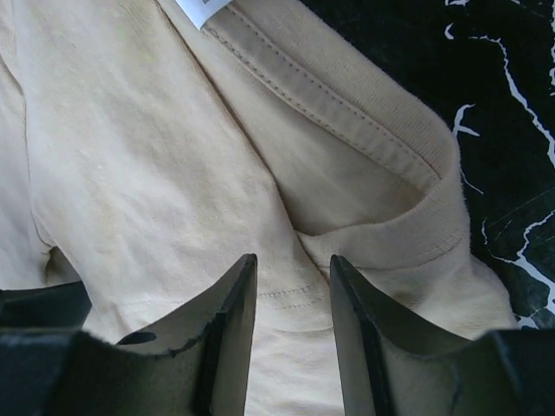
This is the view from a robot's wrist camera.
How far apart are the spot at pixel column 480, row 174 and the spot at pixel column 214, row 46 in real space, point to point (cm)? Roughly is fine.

9 centimetres.

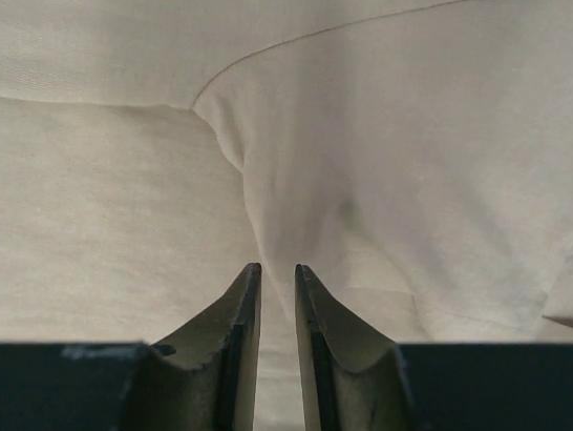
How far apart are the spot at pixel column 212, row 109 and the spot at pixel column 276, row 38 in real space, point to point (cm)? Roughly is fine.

4 centimetres.

